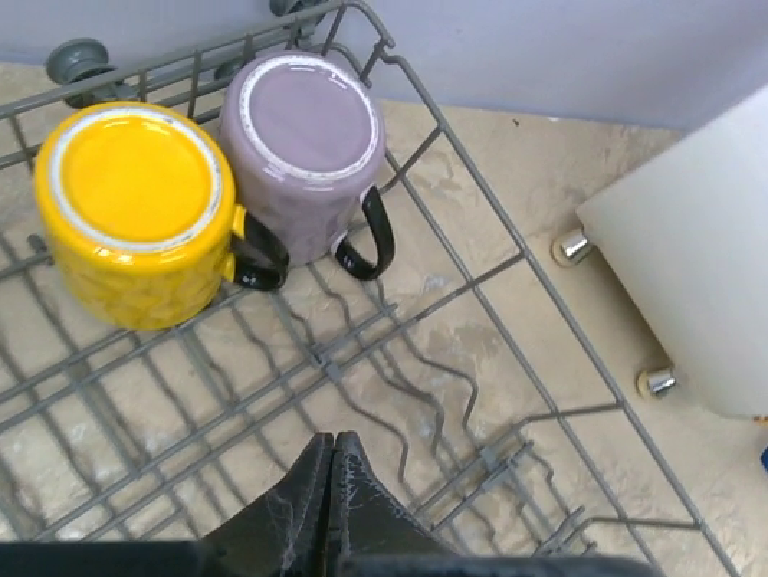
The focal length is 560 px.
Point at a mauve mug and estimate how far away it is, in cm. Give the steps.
Position in the image: (299, 125)
Endpoints: (294, 52), (311, 260)
Size in pixels = √((311 − 294)² + (260 − 52)²) = 209 px
Actual size ≈ 11.1 cm
Distance from the camera = focal length × actual size / size in pixels = 560 × 11.1 / 209 = 29.7 cm
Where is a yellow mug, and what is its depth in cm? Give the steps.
Position in the image: (134, 186)
Endpoints: (50, 245), (234, 179)
Size in pixels = √((234 − 50)² + (245 − 179)²) = 195 px
Actual size ≈ 8.3 cm
Distance from the camera = focal length × actual size / size in pixels = 560 × 8.3 / 195 = 23.8 cm
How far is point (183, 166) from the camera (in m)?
0.247
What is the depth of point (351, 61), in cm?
33.6
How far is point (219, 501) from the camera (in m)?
0.312
